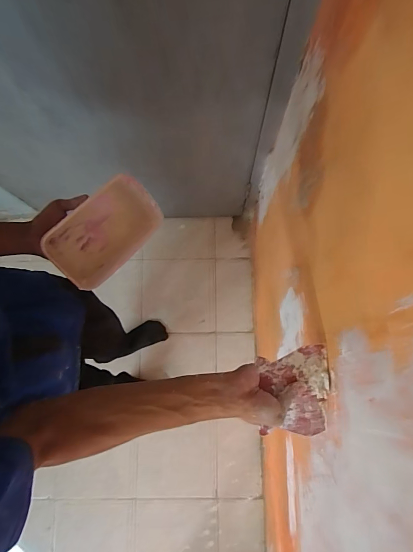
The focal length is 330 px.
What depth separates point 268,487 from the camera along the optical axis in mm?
1143

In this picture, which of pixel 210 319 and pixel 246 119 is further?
pixel 210 319

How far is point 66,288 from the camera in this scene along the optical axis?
1.987 ft

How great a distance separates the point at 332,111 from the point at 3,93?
0.636 m

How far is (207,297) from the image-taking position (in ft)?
4.208

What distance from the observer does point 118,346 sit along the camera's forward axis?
1234mm

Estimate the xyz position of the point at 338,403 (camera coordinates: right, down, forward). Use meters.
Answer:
(0.170, 0.163, 0.424)

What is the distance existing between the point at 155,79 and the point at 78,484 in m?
1.333

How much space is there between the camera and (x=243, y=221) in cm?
133.0

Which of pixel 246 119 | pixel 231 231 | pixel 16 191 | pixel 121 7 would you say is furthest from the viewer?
pixel 231 231

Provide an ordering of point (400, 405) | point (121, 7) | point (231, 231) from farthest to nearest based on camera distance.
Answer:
point (231, 231), point (121, 7), point (400, 405)

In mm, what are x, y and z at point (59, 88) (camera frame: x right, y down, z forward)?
(-282, -360, 635)

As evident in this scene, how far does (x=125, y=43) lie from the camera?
542 millimetres

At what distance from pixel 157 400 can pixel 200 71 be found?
0.556 metres

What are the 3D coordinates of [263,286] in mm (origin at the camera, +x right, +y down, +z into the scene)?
(181, 32, 1051)

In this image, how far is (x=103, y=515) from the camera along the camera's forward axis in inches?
47.13

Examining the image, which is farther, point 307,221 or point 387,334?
point 307,221

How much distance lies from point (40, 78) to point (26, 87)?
4.7 cm

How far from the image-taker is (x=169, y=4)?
477 millimetres

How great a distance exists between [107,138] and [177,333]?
0.742m

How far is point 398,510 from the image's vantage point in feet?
0.940

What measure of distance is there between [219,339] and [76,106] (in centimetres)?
88.2

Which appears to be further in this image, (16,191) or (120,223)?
(16,191)
